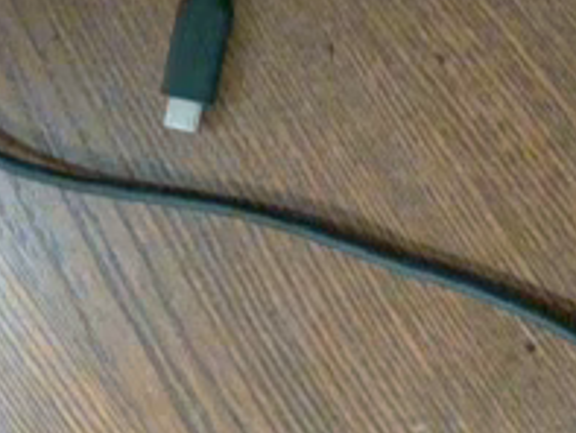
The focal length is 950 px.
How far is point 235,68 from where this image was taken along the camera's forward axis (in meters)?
0.227

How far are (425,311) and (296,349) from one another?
0.032 meters

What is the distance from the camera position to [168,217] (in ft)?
0.765

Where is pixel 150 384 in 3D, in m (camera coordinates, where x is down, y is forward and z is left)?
(0.040, 0.236, 0.032)

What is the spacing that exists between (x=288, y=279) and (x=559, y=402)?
68 millimetres

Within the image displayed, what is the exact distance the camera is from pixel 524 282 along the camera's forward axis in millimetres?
207

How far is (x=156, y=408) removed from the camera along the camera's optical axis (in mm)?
236

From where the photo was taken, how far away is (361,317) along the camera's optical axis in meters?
0.219

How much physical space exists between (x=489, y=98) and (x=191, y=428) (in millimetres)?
105

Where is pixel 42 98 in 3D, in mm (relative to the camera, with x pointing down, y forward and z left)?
(-29, 243, 59)

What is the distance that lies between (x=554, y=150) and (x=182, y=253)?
0.091 meters

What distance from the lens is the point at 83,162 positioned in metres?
0.240

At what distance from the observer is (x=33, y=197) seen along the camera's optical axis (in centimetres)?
24.4

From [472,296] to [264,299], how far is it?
0.049 meters

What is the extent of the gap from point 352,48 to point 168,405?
96 mm

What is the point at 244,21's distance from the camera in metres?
0.226

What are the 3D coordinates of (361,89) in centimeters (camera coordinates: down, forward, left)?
(-2.9, 21.7, -1.7)

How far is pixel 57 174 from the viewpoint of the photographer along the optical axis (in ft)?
0.791
